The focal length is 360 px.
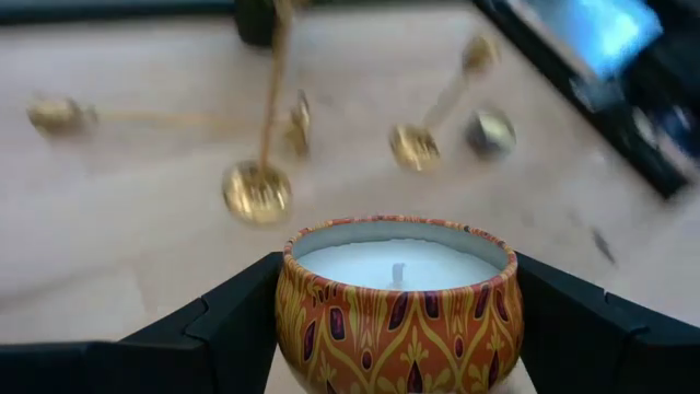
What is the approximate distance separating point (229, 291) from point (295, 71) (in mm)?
460

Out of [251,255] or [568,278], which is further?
[251,255]

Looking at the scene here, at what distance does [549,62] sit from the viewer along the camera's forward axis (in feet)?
2.204

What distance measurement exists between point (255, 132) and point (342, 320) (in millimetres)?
381

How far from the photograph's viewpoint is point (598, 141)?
0.584 m

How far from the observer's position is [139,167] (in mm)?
355

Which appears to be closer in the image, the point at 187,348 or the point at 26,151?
the point at 187,348

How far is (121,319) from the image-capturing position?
11.13 inches

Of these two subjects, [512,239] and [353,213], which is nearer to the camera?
[353,213]

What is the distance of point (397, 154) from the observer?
45.4cm

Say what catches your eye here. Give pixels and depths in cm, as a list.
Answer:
- orange patterned candle tin [399,296]: 6.5 cm

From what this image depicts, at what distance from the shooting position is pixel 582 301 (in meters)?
0.069

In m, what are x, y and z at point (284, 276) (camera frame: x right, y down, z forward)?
(-0.016, 0.018, 0.083)

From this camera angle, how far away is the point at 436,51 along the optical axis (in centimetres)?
60.5

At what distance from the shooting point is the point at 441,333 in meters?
0.065

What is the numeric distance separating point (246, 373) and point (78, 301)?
11.37 inches

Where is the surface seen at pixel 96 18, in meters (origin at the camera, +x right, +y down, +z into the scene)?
(-0.326, -0.233, 0.446)

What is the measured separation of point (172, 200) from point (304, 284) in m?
0.321
